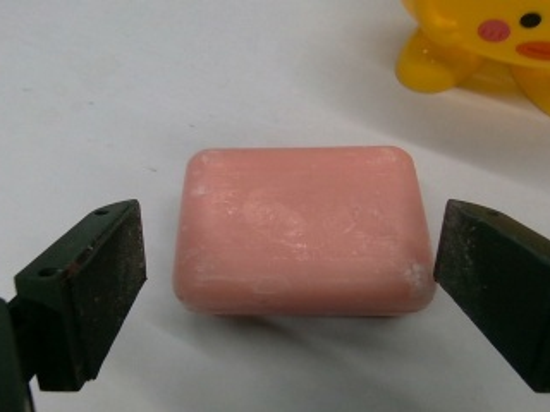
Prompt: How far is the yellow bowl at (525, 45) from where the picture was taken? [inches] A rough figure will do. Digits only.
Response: 5

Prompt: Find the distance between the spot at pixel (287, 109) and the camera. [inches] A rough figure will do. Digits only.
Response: 7

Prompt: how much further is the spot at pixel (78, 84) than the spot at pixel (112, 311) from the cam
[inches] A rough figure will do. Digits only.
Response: 4

